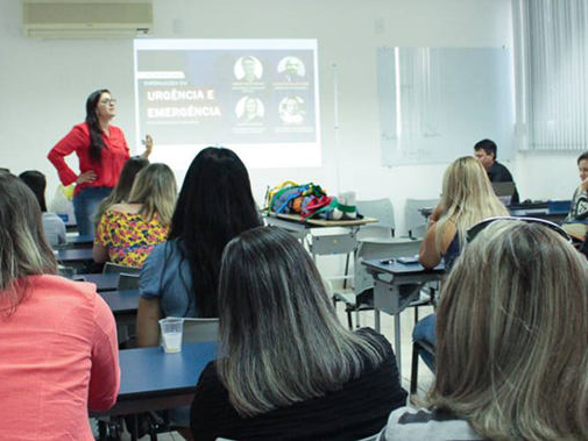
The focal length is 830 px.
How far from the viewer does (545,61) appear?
8.72m

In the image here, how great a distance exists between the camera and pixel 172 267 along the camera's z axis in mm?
2853

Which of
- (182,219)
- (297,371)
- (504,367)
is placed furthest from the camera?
(182,219)

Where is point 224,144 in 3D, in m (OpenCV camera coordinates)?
(-0.72, -0.78, 8.61)

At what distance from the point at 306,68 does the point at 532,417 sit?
7.90 metres

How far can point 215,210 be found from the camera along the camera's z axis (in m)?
2.86

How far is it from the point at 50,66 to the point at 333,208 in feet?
11.7

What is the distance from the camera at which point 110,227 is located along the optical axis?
4063 millimetres

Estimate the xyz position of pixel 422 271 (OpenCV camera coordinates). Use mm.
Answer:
(652, 261, 4198)

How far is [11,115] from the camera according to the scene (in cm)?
823

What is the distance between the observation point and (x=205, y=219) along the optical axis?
9.36 feet

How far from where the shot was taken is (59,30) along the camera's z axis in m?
8.15

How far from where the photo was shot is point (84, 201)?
5983 millimetres

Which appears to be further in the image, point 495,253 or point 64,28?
point 64,28

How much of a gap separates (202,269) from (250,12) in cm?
627

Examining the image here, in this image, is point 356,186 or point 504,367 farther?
point 356,186

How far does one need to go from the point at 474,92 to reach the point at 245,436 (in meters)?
8.08

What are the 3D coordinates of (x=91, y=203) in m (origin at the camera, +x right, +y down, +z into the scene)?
(-1.45, -0.13, 5.98)

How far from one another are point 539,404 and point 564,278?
175mm

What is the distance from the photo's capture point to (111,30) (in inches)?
324

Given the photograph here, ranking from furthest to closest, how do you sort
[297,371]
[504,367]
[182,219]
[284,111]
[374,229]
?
[284,111] → [374,229] → [182,219] → [297,371] → [504,367]

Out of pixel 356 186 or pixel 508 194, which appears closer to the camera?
pixel 508 194

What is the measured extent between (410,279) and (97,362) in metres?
2.55
